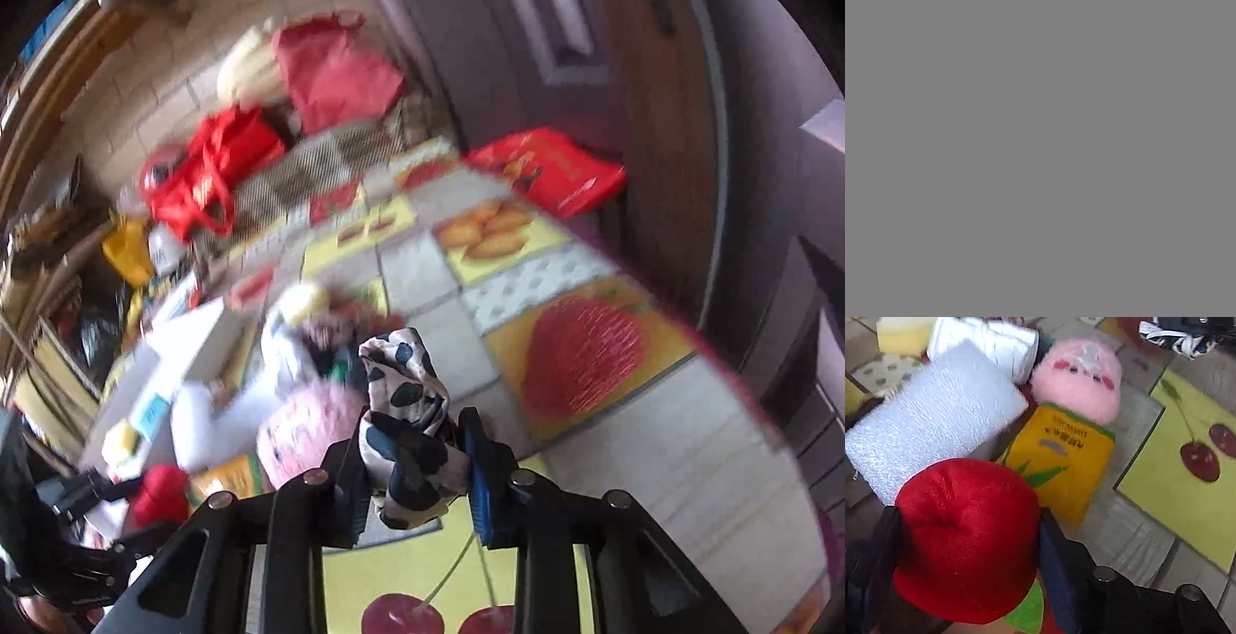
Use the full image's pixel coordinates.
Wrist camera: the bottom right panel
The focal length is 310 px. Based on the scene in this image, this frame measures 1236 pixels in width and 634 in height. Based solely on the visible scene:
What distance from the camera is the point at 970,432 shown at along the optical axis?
0.143 meters

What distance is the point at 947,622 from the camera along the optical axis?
0.436 ft

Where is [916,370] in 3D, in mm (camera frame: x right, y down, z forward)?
(-100, -86, 228)

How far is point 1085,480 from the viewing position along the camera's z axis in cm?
16.2

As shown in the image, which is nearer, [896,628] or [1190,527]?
[896,628]

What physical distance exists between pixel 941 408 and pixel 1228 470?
222 millimetres

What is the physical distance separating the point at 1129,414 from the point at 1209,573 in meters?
0.132

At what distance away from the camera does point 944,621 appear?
13.3 centimetres

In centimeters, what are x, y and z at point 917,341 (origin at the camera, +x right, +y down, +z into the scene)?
(-10.1, -11.3, 22.9)

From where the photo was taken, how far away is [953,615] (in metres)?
0.100

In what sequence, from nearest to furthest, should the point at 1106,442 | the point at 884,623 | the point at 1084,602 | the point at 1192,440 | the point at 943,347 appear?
the point at 1084,602 < the point at 884,623 < the point at 1106,442 < the point at 943,347 < the point at 1192,440

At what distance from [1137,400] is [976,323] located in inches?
5.69

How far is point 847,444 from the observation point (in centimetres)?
13.4

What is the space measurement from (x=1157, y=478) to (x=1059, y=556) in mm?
136

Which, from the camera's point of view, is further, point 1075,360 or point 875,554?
point 1075,360

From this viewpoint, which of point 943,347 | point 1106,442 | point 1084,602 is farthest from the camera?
point 943,347

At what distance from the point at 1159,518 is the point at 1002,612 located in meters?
0.122

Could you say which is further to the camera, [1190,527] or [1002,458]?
[1190,527]

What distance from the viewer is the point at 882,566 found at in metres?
0.081

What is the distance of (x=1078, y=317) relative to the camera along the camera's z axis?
0.995 ft

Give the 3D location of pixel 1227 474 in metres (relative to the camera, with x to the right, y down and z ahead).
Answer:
(0.154, 0.004, 0.219)

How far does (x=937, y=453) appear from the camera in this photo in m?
0.141

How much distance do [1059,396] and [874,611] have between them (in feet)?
0.509
